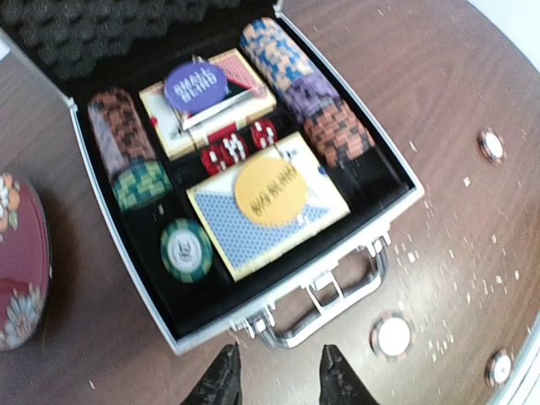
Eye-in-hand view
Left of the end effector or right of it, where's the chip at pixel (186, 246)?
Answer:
Hmm, left.
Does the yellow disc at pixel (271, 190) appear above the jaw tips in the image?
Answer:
Yep.
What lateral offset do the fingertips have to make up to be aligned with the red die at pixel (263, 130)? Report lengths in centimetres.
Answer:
1.3 centimetres left, approximately.
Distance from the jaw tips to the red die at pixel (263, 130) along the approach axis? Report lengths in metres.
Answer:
About 0.147 metres, forward only.
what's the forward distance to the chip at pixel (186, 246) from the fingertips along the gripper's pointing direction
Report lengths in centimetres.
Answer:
Something like 9.1 centimetres.
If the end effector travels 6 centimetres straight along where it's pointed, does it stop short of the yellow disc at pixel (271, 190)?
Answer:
yep
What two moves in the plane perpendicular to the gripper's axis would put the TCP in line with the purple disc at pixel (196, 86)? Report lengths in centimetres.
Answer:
Shift 6.1 centimetres left and 9.2 centimetres up.
